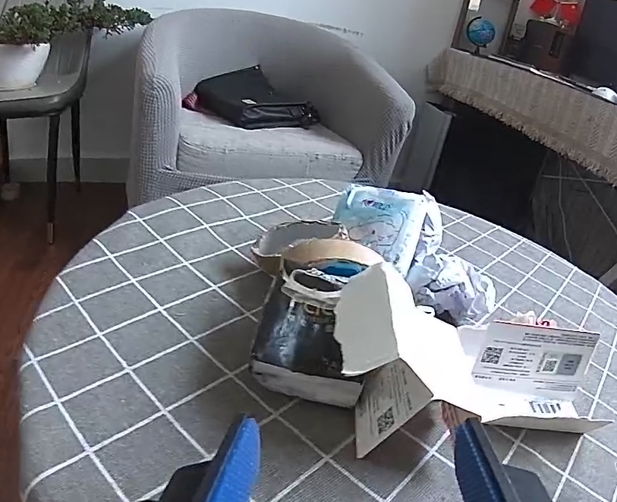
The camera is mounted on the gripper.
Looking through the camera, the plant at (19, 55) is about 106.8 cm away.
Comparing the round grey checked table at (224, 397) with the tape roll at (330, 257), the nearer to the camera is the round grey checked table.
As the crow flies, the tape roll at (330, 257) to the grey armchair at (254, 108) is 105.7 cm.
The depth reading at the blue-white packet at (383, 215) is 31.0 cm.
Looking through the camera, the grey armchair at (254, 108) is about 123.4 cm away.
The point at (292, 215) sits 40.2 cm from the camera.
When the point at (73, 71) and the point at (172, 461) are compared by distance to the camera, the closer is the point at (172, 461).
